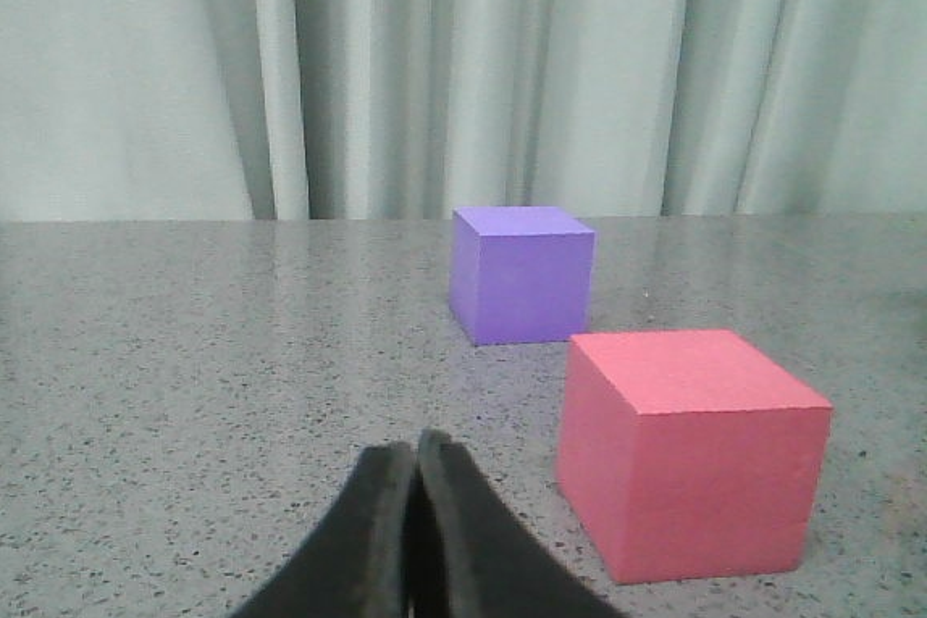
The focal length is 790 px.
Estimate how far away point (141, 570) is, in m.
0.243
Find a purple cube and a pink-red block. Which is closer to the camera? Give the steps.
Purple cube: at (524, 258), depth ≈ 39.8 cm
Pink-red block: at (692, 446), depth ≈ 22.7 cm
Depths: 22.7 < 39.8
Answer: pink-red block
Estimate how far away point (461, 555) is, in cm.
8.4
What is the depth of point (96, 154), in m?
0.610
